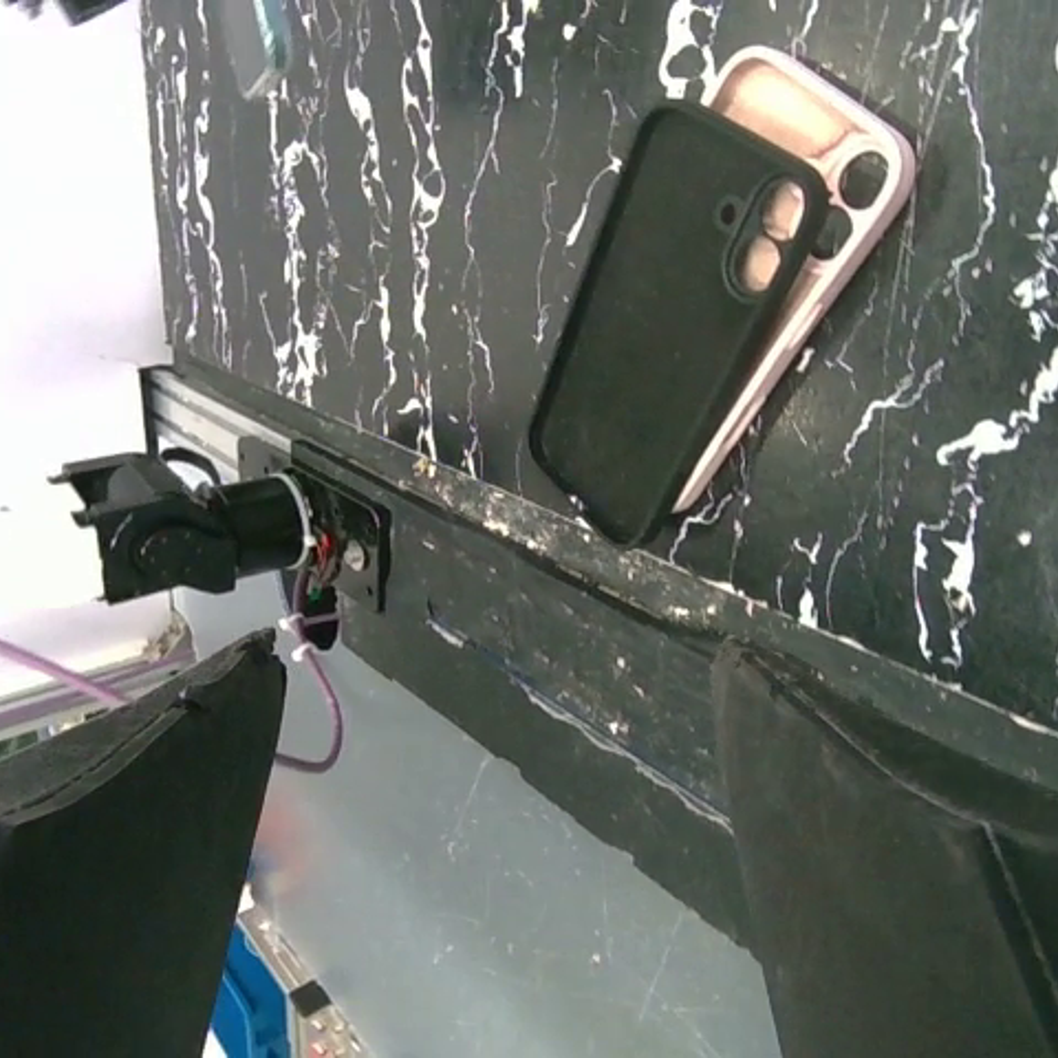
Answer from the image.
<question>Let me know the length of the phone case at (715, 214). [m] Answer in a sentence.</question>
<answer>Lengthwise, the phone case at (715, 214) comes in at around 0.153 m.</answer>
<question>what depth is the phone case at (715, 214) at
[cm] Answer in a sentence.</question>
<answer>The camera sees the phone case at (715, 214) at a depth of 28.1 cm.</answer>
